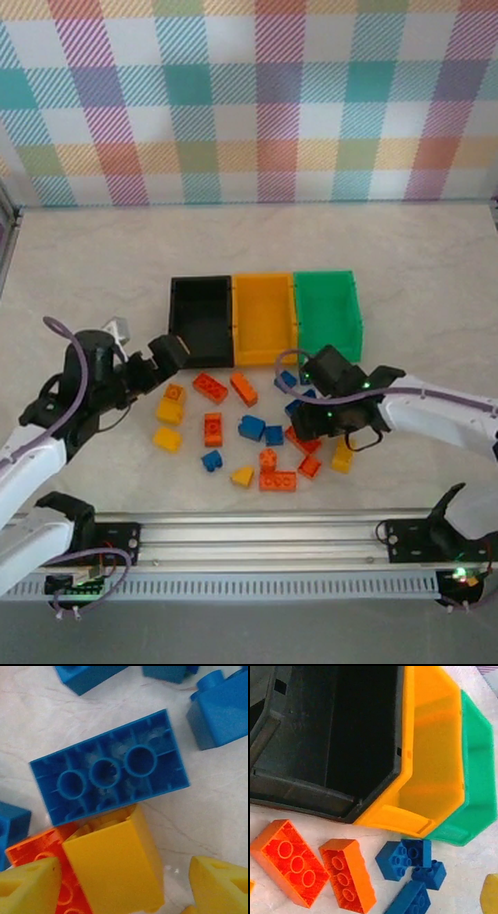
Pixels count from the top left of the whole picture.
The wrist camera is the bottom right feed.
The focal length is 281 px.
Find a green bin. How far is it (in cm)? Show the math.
Position in the image: (474, 776)
Endpoints: (456, 845), (487, 719)
Size in pixels = sqrt((487 - 456)**2 + (845 - 719)**2) = 130 px
Physical size ~ 18.3 cm
Distance from the camera = focal length * physical size / size in pixels = 281 * 18.3 / 130 = 39.6 cm
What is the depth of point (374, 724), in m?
0.24
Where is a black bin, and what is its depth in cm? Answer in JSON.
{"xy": [328, 712], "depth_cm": 27.9}
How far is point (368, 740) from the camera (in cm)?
24.0
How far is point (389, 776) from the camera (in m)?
0.22
